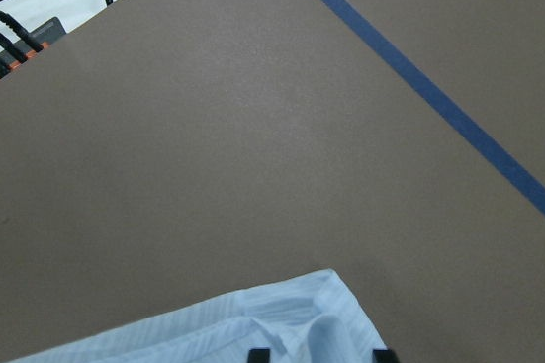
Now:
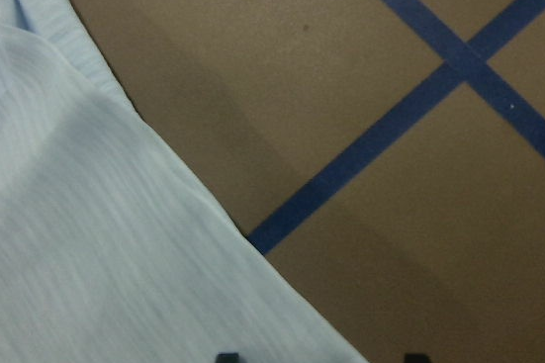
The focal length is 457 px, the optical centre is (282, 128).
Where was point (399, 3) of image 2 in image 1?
out of view
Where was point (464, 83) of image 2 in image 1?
out of view
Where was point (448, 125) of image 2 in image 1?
out of view
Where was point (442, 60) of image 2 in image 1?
out of view
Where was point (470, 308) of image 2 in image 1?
out of view
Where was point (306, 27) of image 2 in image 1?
out of view
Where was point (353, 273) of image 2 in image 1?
out of view
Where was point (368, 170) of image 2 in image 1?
out of view
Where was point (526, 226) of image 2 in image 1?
out of view
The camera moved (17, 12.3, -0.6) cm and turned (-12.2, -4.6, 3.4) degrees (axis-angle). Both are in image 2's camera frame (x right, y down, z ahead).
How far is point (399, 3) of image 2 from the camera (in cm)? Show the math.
Match in image 1: out of view, so can't triangulate
Estimated depth: about 17.8 cm
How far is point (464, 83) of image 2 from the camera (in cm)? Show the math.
Match in image 1: out of view, so can't triangulate
Estimated depth: about 16.8 cm
